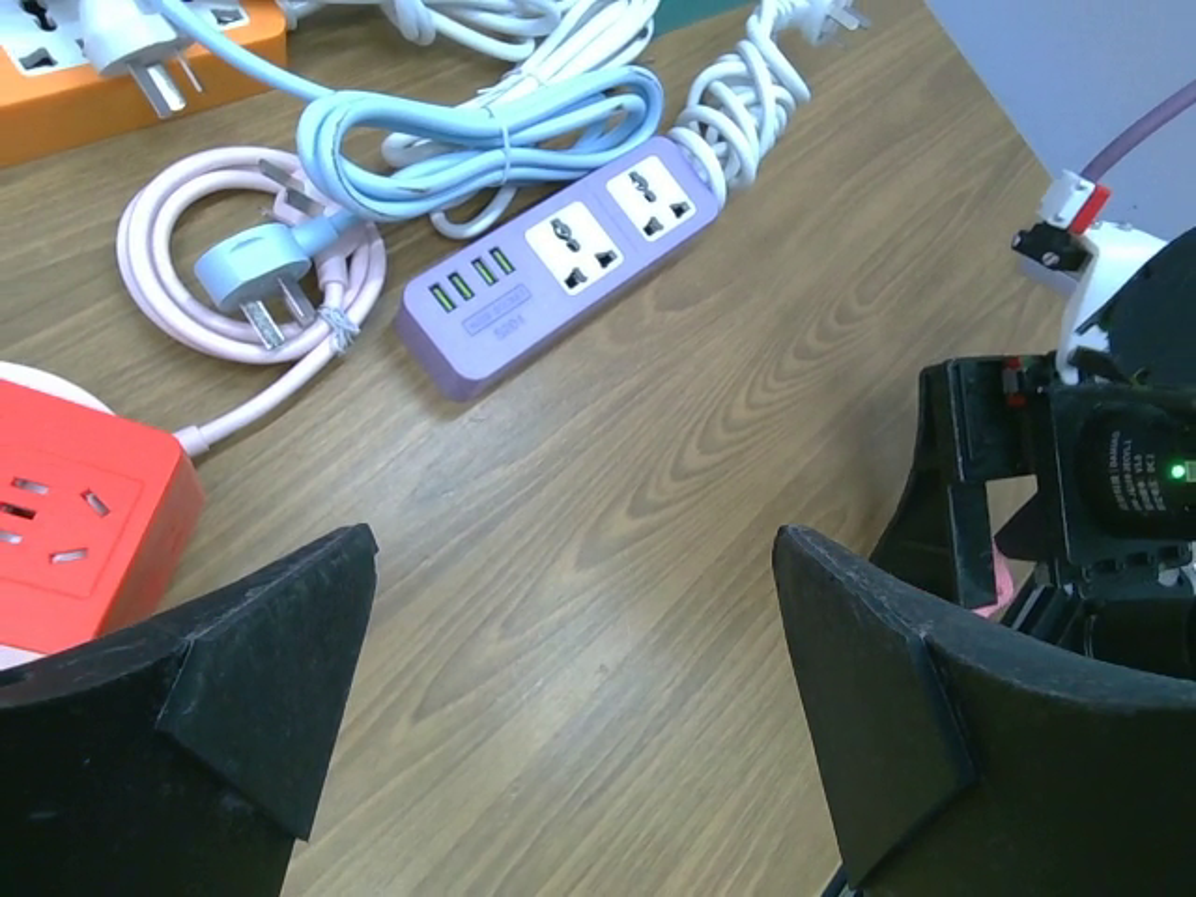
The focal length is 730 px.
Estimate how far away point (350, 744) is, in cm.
26.6
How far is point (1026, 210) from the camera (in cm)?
52.2
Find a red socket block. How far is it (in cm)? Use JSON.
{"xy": [75, 533], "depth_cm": 17.5}
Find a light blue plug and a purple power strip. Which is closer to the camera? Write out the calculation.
Light blue plug: at (251, 299), depth ≈ 26.1 cm
Purple power strip: at (561, 262), depth ≈ 31.3 cm
Compare the depths: 26.1 < 31.3
Answer: light blue plug
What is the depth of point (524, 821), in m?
0.284
